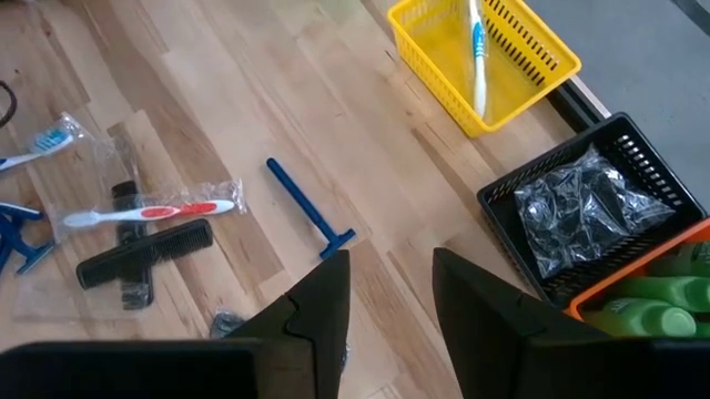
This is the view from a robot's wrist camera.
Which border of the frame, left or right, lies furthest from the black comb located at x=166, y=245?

Right.

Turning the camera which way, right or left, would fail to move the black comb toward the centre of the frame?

Right.

